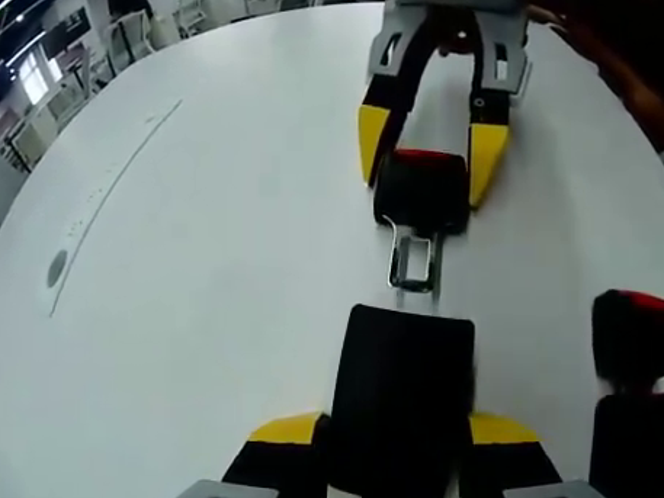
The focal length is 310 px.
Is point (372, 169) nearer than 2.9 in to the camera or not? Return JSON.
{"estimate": false}
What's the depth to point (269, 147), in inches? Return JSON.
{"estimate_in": 9.1}
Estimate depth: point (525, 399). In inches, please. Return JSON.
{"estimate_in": 4.2}
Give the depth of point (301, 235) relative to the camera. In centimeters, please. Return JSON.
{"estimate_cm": 17.6}
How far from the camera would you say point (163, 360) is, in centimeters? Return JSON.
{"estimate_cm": 14.9}
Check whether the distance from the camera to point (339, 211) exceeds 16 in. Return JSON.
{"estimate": false}
